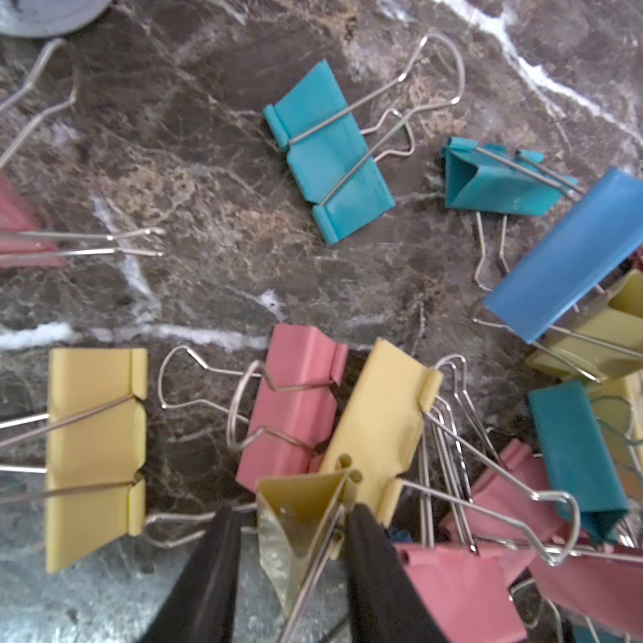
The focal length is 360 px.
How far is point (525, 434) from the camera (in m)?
0.160
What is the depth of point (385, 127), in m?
0.150
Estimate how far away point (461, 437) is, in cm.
15.0
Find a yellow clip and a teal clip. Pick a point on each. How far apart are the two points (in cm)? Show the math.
Yellow clip: pixel (372, 445), depth: about 11.8 cm
Teal clip: pixel (576, 454), depth: about 13.2 cm
Offset across the image: about 7.9 cm
Depth offset = 13.2 - 11.8 = 1.4 cm
Straight-line distance = sqrt(offset across the image^2 + depth offset^2) = sqrt(7.9^2 + 1.4^2) = 8.0 cm
